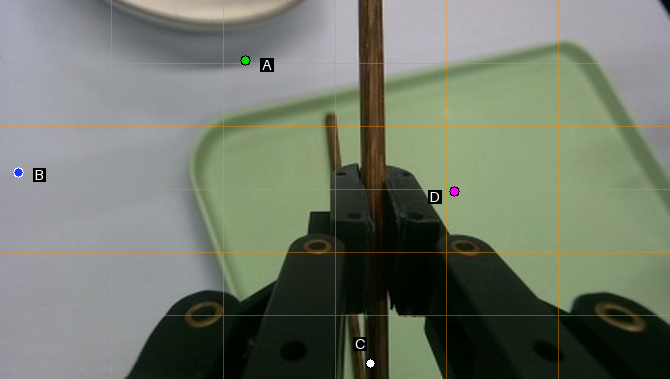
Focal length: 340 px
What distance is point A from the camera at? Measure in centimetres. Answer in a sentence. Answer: The depth at point A is 22.5 cm.
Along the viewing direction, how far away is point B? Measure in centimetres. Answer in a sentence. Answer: The camera sees point B at a depth of 16.8 cm.
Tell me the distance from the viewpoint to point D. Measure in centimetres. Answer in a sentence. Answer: The range from the camera to point D is 24.4 cm.
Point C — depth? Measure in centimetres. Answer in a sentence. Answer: Point C lies at roughly 8.6 cm from the camera.
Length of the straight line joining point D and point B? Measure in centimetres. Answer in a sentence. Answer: The Euclidean distance from point D to point B measures 25.3 cm.
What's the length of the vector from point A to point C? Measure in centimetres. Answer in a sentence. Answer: Between point A and point C, the distance is 20.1 cm.
